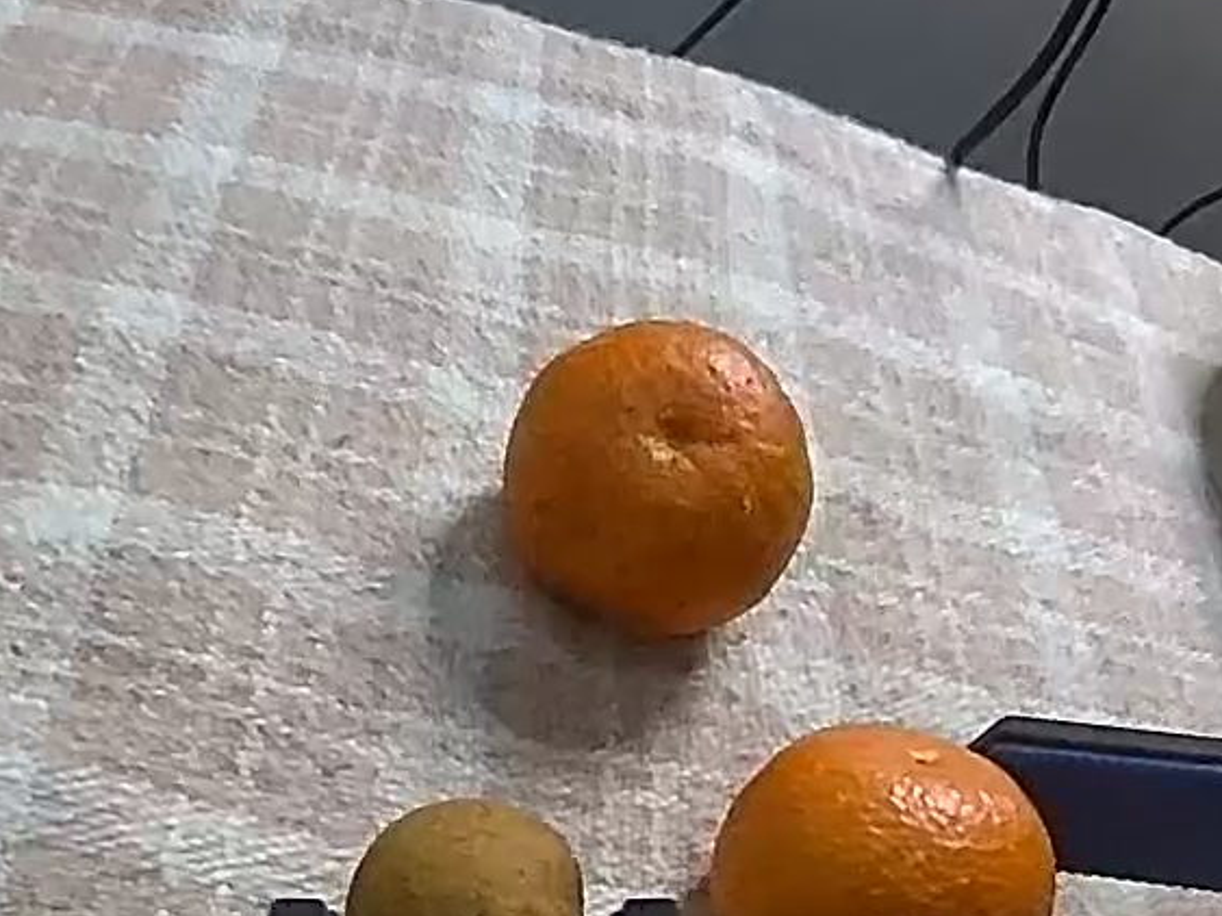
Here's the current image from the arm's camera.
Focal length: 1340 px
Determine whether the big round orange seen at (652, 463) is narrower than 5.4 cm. Yes.
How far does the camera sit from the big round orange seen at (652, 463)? I'd estimate 15.1 cm.
